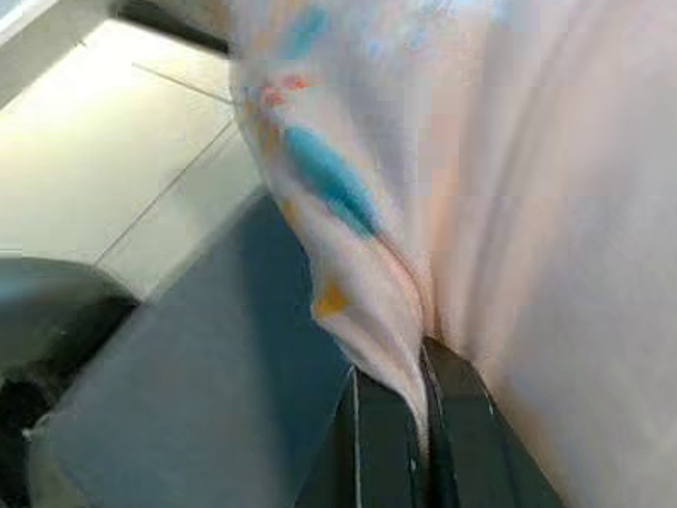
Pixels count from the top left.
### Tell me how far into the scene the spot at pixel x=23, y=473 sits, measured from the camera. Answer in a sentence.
The spot at pixel x=23, y=473 sits 0.511 metres from the camera.

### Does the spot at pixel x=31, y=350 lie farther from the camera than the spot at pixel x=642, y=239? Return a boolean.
True

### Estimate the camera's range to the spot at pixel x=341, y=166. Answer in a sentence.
Judging by eye, the spot at pixel x=341, y=166 is 0.109 metres from the camera.

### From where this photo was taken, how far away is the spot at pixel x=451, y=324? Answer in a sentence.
Looking through the camera, the spot at pixel x=451, y=324 is about 0.102 metres away.

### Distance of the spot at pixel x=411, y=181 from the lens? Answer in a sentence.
The spot at pixel x=411, y=181 is at a depth of 0.107 metres.

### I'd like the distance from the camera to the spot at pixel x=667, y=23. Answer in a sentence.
The spot at pixel x=667, y=23 lies at roughly 0.113 metres from the camera.

